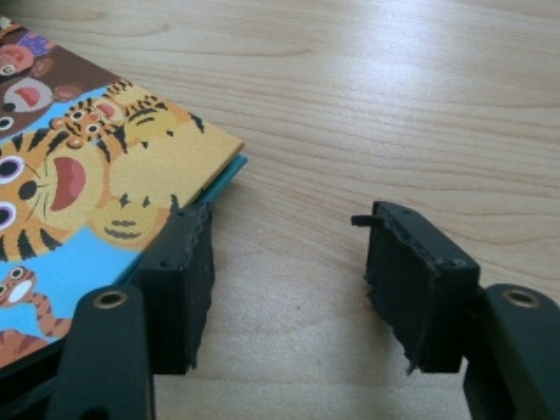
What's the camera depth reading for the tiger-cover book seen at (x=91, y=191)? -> 9.7 centimetres.
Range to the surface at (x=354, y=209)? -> 12.3 centimetres.
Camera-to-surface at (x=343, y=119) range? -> 14.3 centimetres.
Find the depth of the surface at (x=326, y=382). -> 9.6 centimetres.
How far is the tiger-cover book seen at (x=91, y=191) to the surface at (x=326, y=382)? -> 7.8 centimetres.
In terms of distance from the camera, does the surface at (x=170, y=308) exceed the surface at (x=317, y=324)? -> No.
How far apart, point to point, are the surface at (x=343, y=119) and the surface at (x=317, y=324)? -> 7.7 centimetres.
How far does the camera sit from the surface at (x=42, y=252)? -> 8.8 centimetres.
